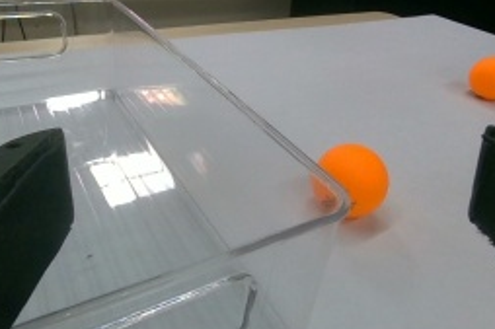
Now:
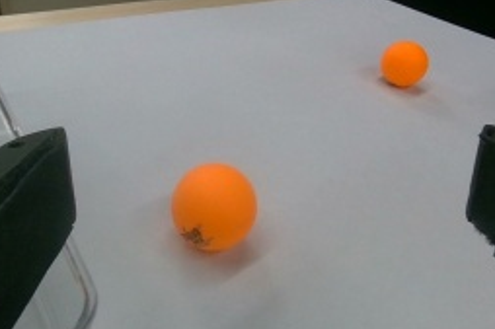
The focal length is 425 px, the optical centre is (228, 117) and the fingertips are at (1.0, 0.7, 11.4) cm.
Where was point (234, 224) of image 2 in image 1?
[372, 195]
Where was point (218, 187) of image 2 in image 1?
[359, 162]
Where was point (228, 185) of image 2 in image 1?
[367, 162]
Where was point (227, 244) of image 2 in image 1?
[363, 212]
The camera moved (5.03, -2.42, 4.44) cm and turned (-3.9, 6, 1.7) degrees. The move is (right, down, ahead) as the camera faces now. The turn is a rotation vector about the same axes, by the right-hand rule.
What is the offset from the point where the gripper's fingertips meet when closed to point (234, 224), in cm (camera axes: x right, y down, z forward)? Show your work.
Same point in image 1: (372, 195)
Lens distortion: small
Without the rotation = (372, 195) rotated by (3.9, -6, -1.7) degrees = (325, 160)
Parallax in x = 325 − 234 = 91 px
Pixels from centre = 325 − 228 = 97 px
Depth = (focal length × move right − pixels from centre × move ahead) ÷ parallax = (425 × 5.03 − 97 × 4.44) ÷ 91 = (2137.75 − 430.68) ÷ 91 = 1707.07 ÷ 91 = 18.8 cm
Right of the camera = (x − centre x) × depth ÷ focal length = (234 − 228) × 18.8 ÷ 425 = 0.3 cm
Down from the camera = (y − centre y) × depth ÷ focal length = (224 − 117) × 18.8 ÷ 425 = 4.7 cm
From the fingertips = (right, down, depth) − fingertips = (0.3, 4.7, 18.8) − (1.0, 0.7, 11.4) = (-0.7, 4.0, 7.4) cm
Between the fingers? no
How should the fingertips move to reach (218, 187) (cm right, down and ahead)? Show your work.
Same point in image 1: (359, 162)
Lens distortion: small
Without the rotation = (359, 162) rotated by (3.9, -6, -1.7) degrees = (312, 129)
Parallax in x = 312 − 218 = 94 px
Pixels from centre = 312 − 228 = 84 px
Depth = (focal length × move right − pixels from centre × move ahead) ÷ parallax = (425 × 5.03 − 84 × 4.44) ÷ 94 = (2137.75 − 372.96) ÷ 94 = 1764.79 ÷ 94 = 18.8 cm
Right of the camera = (x − centre x) × depth ÷ focal length = (218 − 228) × 18.8 ÷ 425 = -0.4 cm
Down from the camera = (y − centre y) × depth ÷ focal length = (187 − 117) × 18.8 ÷ 425 = 3.1 cm
From the fingertips = (right, down, depth) − fingertips = (-0.4, 3.1, 18.8) − (1.0, 0.7, 11.4) = (-1.4, 2.4, 7.4) cm
Between the fingers? no
